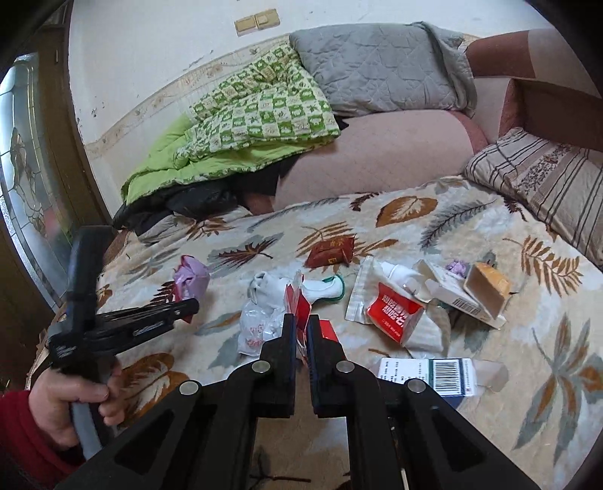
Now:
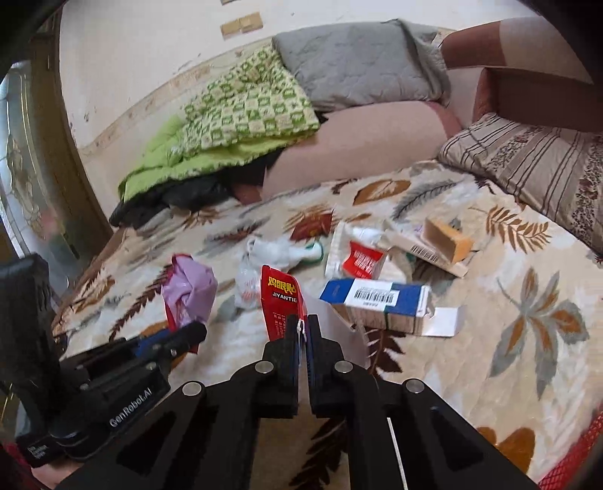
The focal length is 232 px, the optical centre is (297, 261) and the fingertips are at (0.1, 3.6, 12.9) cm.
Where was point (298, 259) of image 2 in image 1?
[315, 299]
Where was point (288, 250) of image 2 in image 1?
[303, 284]
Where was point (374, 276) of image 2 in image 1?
[407, 330]
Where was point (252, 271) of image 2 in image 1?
[260, 312]
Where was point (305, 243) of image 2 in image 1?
[322, 272]
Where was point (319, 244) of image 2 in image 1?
[340, 277]
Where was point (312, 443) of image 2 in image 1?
out of view
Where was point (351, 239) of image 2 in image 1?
[380, 281]
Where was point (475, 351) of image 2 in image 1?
[505, 420]
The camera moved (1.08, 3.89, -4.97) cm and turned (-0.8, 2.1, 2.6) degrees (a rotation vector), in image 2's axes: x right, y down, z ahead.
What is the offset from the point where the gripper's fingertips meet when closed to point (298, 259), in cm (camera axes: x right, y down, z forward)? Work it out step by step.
Same point in image 1: (315, 299)
Lens distortion: small
With the camera's turn undone = (315, 299) rotated by (0.8, -2.1, -2.6) degrees = (308, 295)
Disparity in y = 295 − 259 = 36 px
Pixels from centre = 295 − 261 = 34 px
Depth = (focal length × move down − pixels from centre × move ahead) / disparity = (232 × 3.89 − 34 × (-4.97)) / 36 = (902.48 − (-168.98)) / 36 = 1071.46 / 36 = 29.8 cm
Right of the camera = (x − centre x) × depth / focal length = (298 − 297) × 29.8 / 232 = 0.1 cm
Down from the camera = (y − centre y) × depth / focal length = (259 − 261) × 29.8 / 232 = -0.3 cm
From the fingertips = (right, down, depth) − fingertips = (0.1, -0.3, 29.8) − (0.1, 3.6, 12.9) = (0.0, -3.9, 16.9) cm
Between the fingers? no
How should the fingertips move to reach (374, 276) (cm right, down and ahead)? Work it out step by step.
Same point in image 1: (407, 330)
Lens distortion: too large to triangulate
Depth by eye ≈ 23.3 cm
Right of the camera ≈ 8.1 cm
Down from the camera ≈ 1.5 cm
From the fingertips = (right, down, depth) − fingertips = (8.1, 1.5, 23.3) − (0.1, 3.6, 12.9) = (8.0, -2.1, 10.4) cm
Between the fingers? no
